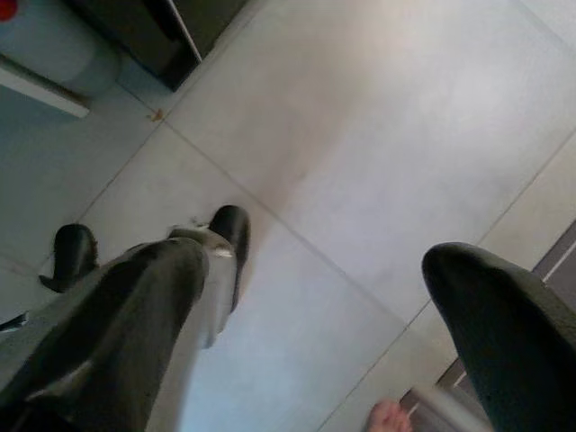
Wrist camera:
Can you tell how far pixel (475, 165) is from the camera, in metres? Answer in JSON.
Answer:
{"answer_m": 0.632}
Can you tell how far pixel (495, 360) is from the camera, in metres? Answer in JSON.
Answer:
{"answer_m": 0.075}
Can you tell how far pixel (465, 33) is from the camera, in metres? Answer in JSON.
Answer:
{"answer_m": 0.615}
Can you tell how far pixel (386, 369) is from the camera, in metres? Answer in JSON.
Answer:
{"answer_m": 0.650}
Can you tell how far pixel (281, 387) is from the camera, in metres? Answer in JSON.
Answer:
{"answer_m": 0.648}
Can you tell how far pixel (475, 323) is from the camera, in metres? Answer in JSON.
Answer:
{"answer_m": 0.081}
